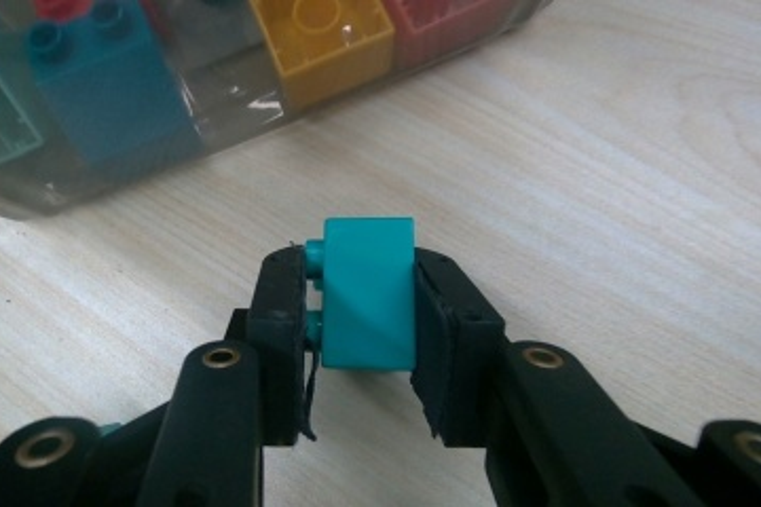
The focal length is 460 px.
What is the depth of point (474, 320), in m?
0.076
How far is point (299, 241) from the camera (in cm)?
13.5
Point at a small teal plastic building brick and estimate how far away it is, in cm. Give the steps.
Pixel: (360, 260)
Opposite edges: (359, 218), (362, 368)
Apparent size = √((362 - 359)² + (368 - 218)²) = 150 px
Actual size ≈ 3.2 cm
Depth = focal length × actual size / apparent size = 460 × 3.2 / 150 = 9.8 cm
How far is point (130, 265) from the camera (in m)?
0.138
